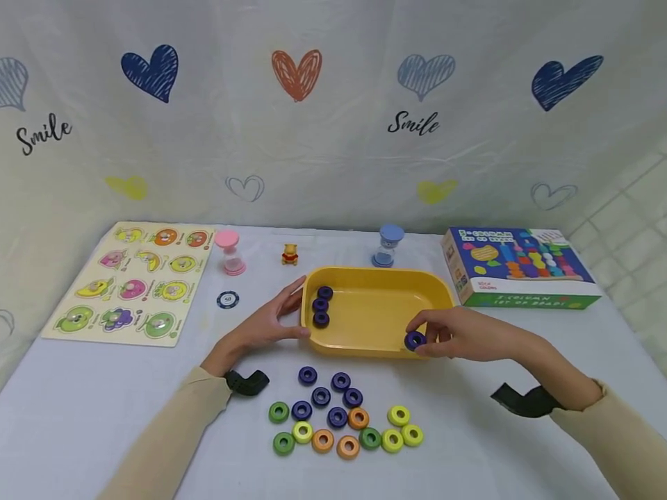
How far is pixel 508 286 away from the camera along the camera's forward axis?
22.83 inches

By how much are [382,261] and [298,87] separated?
1.222 ft

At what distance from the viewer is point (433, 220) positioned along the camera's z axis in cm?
75.3

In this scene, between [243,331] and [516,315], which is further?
[516,315]

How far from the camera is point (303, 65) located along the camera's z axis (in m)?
0.474

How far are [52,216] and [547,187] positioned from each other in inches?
36.35

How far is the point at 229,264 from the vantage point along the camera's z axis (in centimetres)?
61.3

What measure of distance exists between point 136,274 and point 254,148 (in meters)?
0.347

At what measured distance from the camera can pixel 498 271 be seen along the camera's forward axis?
602 mm

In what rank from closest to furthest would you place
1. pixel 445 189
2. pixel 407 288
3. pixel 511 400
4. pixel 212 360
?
pixel 511 400
pixel 212 360
pixel 407 288
pixel 445 189

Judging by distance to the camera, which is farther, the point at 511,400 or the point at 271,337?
the point at 271,337

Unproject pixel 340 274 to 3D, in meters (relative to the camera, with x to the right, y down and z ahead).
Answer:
(0.011, 0.050, 0.586)

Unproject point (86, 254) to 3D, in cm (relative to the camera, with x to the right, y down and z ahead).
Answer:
(-50.0, 1.1, 62.5)

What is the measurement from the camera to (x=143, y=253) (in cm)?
63.1

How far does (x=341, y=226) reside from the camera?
740 millimetres

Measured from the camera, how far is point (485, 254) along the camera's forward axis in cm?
62.5

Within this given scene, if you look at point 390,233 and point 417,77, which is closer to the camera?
point 417,77

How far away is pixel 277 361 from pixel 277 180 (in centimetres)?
37.7

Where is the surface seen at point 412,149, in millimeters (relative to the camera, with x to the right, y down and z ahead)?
(143, -203, 607)

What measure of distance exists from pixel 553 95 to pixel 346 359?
55.6 cm

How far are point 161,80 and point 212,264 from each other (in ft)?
1.153

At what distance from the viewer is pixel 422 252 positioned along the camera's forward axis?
2.263 feet

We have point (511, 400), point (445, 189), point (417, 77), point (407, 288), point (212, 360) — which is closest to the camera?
point (511, 400)
